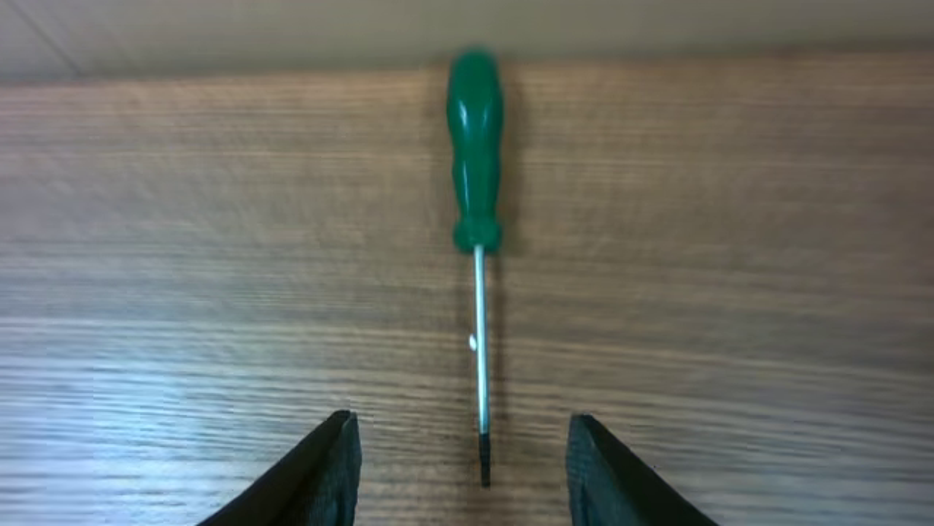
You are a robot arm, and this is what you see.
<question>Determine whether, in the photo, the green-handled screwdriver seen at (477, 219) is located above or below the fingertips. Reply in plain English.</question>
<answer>In the photo, the green-handled screwdriver seen at (477, 219) is above the fingertips.</answer>
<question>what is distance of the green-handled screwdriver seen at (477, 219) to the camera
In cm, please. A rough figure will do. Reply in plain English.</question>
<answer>The green-handled screwdriver seen at (477, 219) sits 14 cm from the camera.</answer>
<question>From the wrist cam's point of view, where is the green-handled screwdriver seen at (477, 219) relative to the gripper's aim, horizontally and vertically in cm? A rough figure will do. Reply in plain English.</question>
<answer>In the plane normal to the approach direction, the tool must move to align with the green-handled screwdriver seen at (477, 219) by 0 cm to the right and 2 cm up.</answer>
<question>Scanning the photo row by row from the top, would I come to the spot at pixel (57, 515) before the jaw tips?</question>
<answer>No.</answer>
